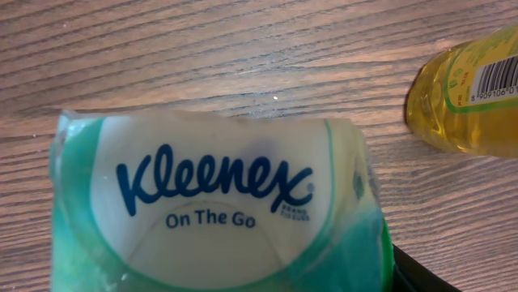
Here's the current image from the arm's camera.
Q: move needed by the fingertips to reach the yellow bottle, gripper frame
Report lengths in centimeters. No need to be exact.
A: Right by 9 centimeters; up by 4 centimeters; forward by 4 centimeters
